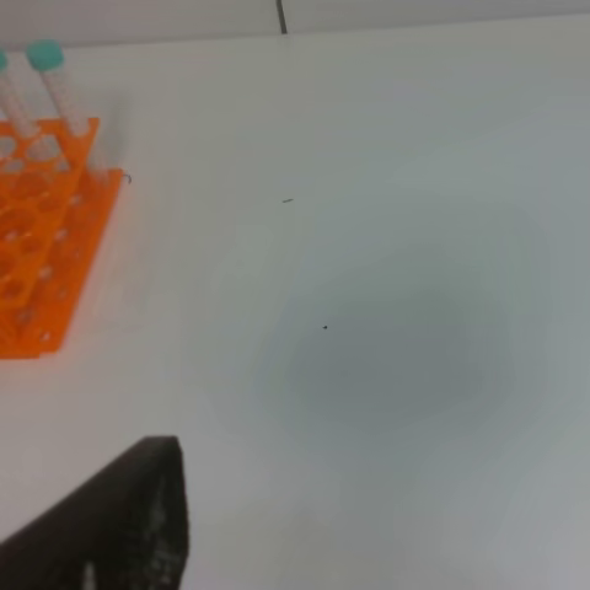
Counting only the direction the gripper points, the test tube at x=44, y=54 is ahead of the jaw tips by 0.386 meters.
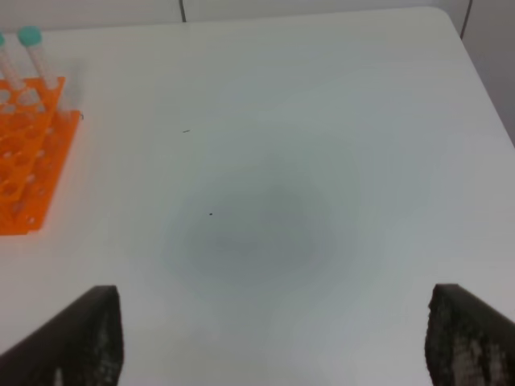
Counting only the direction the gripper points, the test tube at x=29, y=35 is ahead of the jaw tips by 0.386 meters.
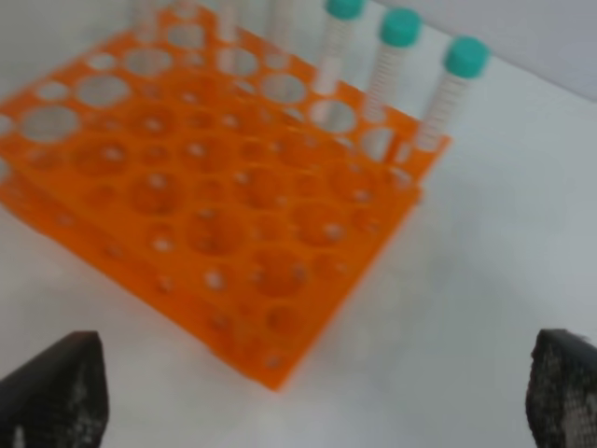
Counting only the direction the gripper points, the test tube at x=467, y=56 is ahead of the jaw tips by 0.181 meters.
